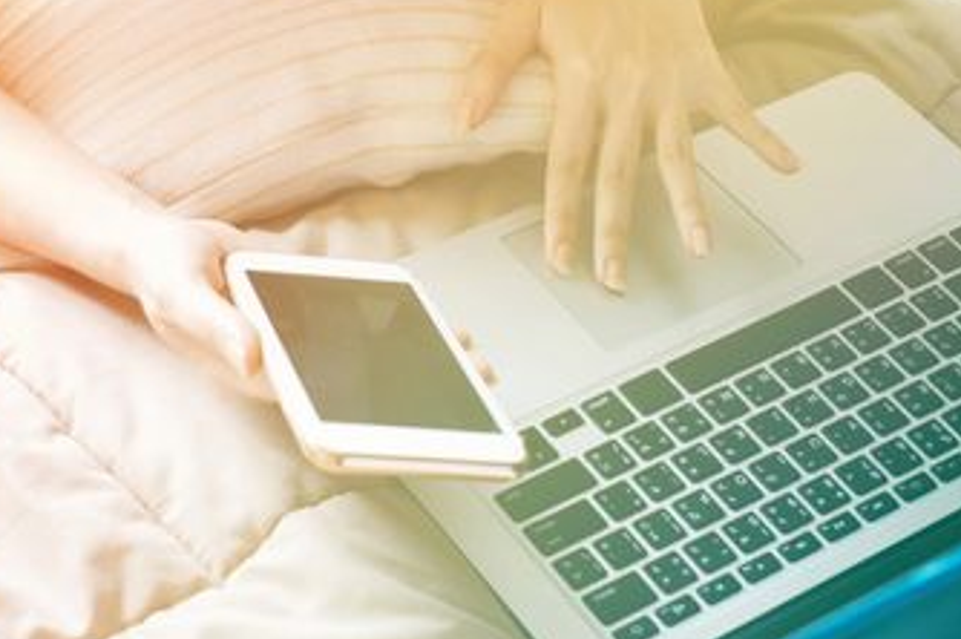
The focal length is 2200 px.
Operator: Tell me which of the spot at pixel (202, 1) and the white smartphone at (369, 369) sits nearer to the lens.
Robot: the white smartphone at (369, 369)
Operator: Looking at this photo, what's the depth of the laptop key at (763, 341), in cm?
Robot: 97.8 cm
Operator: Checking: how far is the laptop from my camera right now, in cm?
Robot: 95.2 cm
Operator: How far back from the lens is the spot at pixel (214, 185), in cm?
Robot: 100.2 cm
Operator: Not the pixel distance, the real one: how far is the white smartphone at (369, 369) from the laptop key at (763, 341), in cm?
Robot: 20.7 cm
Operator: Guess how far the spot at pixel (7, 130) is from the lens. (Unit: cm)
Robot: 100.4 cm
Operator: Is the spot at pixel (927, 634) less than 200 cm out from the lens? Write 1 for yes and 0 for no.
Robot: 1
